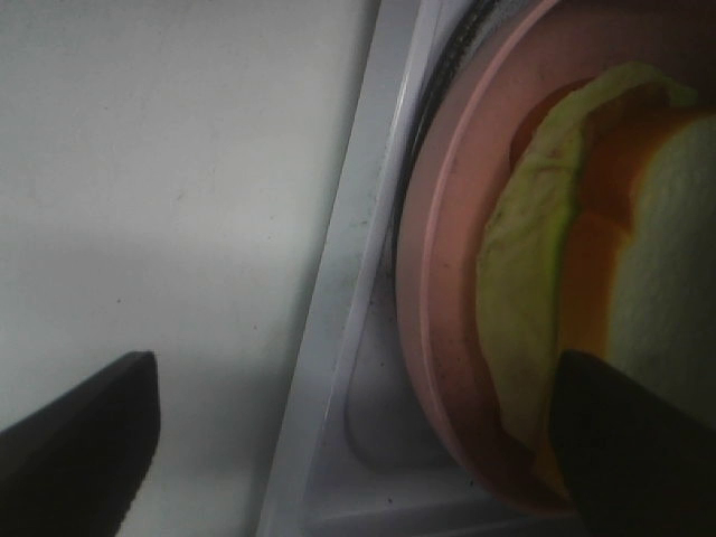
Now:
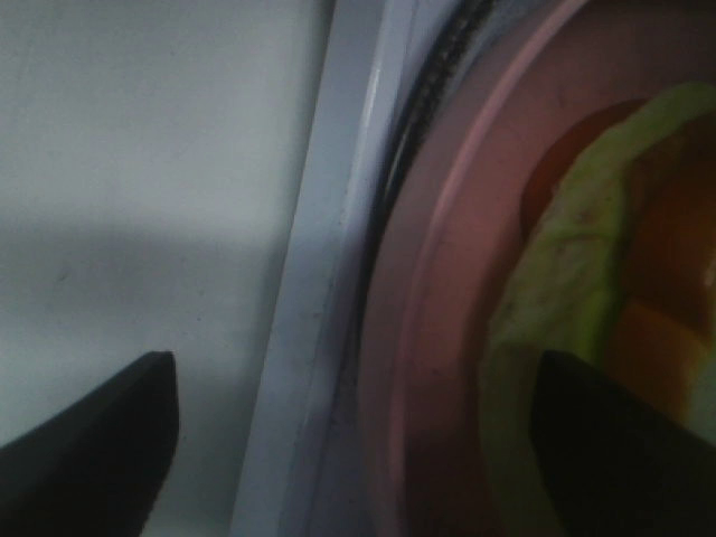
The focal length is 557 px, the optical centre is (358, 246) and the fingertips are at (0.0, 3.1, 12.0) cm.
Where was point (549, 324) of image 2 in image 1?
[527, 229]
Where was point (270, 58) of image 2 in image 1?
[328, 45]
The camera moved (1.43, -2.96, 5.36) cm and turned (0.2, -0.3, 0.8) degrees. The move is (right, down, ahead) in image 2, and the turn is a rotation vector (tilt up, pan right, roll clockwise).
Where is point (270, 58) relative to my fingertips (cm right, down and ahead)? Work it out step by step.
In image 1: (328, 45)
Lens distortion: small
Without the rotation = (328, 45) rotated by (-0.2, 0.3, -0.8) degrees = (328, 48)
Disparity in x = 328 - 270 = 58 px
Pixels from centre = 328 - 358 = -30 px
Depth = (focal length · move right - pixels from centre · move ahead) / disparity = (557 · 1.43 - (-30) · 5.36) / 58 = (796.51 - (-160.8)) / 58 = 957.31 / 58 = 16.5 cm
Right of the camera = (x - centre x) · depth / focal length = (270 - 358) · 16.5 / 557 = -2.6 cm
Down from the camera = (y - centre y) · depth / focal length = (58 - 246) · 16.5 / 557 = -5.6 cm
From the fingertips = (right, down, depth) - fingertips = (-2.6, -5.6, 16.5) - (0.0, 3.1, 12.0) = (-2.6, -8.7, 4.5) cm
Would the fingertips close on that exact spot? no
